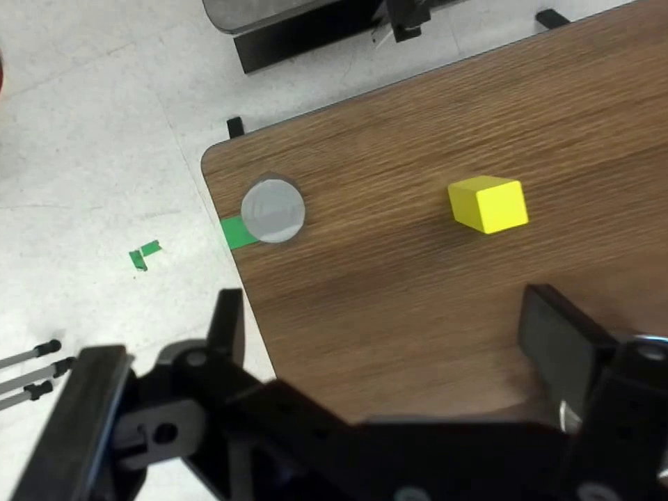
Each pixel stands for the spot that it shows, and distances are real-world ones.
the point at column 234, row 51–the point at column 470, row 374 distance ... 32.1in
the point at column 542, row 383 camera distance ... 17.8in
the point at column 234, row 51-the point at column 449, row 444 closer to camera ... The point at column 449, row 444
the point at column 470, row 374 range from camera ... 17.5in
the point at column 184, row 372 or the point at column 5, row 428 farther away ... The point at column 5, row 428
